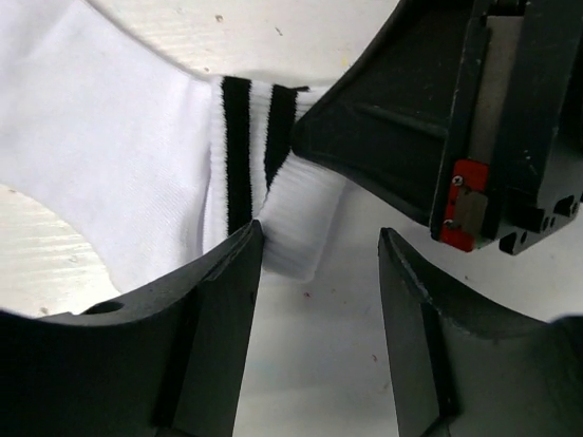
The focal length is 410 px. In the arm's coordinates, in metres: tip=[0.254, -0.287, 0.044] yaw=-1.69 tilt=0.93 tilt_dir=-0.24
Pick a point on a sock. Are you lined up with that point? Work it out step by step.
Sock: pixel (153, 156)
Where the gripper would land, going straight down: (314, 231)
Gap right in the picture ≈ -0.067 m
Gap up in the picture ≈ 0.030 m
Picture right, in the arm's axes = (cos(yaw), sin(yaw)) = (cos(-1.69), sin(-1.69)) = (-0.119, -0.993)
Picture up, in the arm's axes = (-sin(yaw), cos(yaw)) = (0.993, -0.119)
Move = gap right × picture right + gap up × picture up = -0.067 × (-0.119, -0.993) + 0.030 × (0.993, -0.119) = (0.038, 0.063) m
Target = tip + move = (0.254, -0.287) + (0.038, 0.063) = (0.292, -0.224) m
Length of the move = √(0.038² + 0.063²) = 0.074 m
Lined up (within 0.02 m)? 0.074 ≥ 0.02, so no
